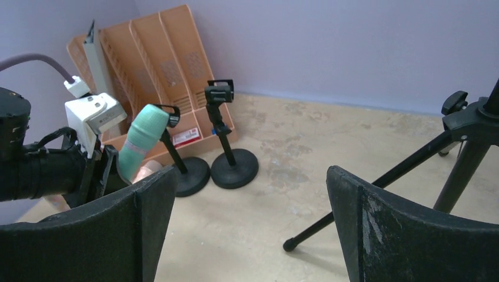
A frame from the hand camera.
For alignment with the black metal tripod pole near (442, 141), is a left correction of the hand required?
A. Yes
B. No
B.

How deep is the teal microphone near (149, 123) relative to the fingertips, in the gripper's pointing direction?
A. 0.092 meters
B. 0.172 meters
B.

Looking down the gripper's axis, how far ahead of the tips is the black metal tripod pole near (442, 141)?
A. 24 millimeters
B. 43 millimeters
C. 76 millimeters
C.

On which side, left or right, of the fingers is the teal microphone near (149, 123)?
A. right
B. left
B.

